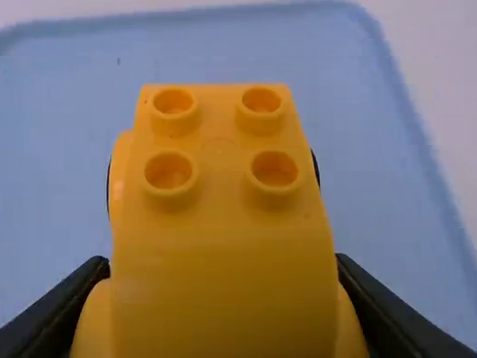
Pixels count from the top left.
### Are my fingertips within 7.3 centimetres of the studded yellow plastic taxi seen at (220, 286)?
yep

